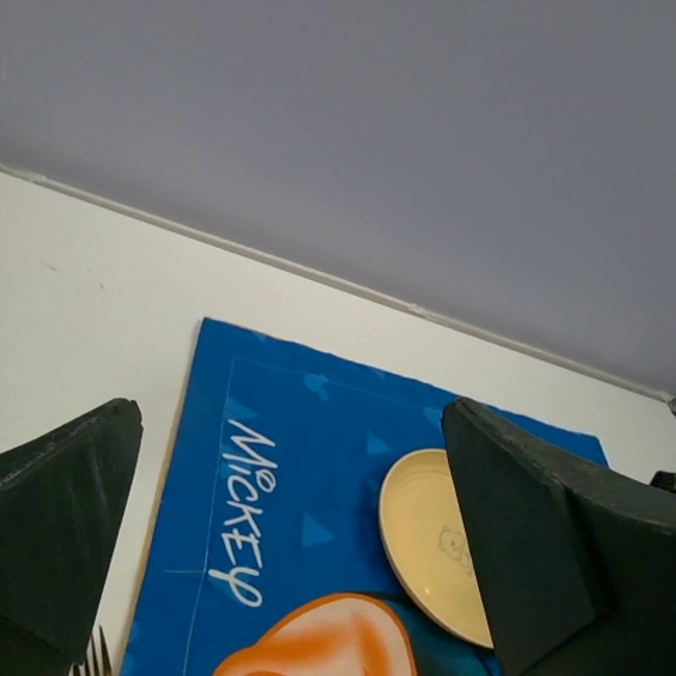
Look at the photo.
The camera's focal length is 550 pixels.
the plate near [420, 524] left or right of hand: right
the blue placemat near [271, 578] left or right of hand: left
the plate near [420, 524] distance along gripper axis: 12.0 centimetres
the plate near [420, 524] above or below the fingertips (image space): below
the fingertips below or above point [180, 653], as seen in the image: above
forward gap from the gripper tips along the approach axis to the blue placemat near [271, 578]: 5.2 centimetres
